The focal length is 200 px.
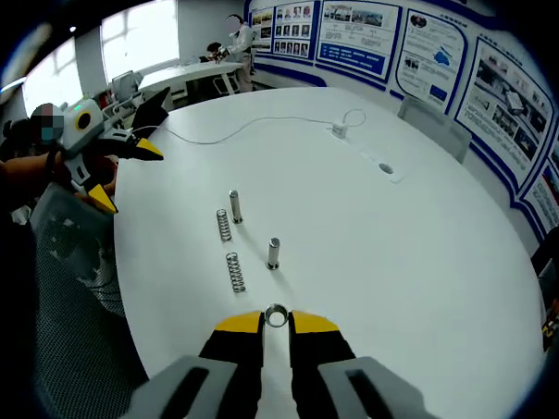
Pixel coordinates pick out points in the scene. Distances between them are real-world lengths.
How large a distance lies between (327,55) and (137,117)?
102.90 inches

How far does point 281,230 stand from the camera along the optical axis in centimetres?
29.0

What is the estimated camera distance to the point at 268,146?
17.53 inches

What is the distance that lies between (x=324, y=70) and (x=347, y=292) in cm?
286.1

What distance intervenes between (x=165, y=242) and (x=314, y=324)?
0.26m

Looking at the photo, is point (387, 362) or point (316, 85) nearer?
point (387, 362)

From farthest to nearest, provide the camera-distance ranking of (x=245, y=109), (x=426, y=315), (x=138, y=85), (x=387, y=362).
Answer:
1. (x=138, y=85)
2. (x=245, y=109)
3. (x=426, y=315)
4. (x=387, y=362)

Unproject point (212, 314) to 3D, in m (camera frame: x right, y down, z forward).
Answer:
(-0.081, 0.126, 0.201)

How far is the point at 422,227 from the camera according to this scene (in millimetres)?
314

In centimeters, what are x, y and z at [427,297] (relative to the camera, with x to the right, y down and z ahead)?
(23.6, 13.5, 22.1)

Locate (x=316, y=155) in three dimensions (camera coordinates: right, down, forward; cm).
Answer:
(8.4, -12.4, 43.2)

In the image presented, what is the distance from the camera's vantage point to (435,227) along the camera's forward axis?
0.32 metres

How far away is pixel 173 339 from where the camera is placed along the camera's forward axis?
171 millimetres

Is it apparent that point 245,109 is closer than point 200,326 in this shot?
No

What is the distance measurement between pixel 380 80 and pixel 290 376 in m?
2.46

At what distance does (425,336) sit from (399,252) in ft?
0.48

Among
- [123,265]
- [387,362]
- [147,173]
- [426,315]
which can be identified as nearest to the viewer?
[387,362]

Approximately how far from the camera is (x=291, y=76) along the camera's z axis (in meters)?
2.74

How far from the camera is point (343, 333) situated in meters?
0.19

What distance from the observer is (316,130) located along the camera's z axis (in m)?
0.52

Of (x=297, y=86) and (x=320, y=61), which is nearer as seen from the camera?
(x=320, y=61)

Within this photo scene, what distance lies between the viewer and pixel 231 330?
7.4 cm

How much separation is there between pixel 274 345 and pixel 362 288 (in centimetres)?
13.9
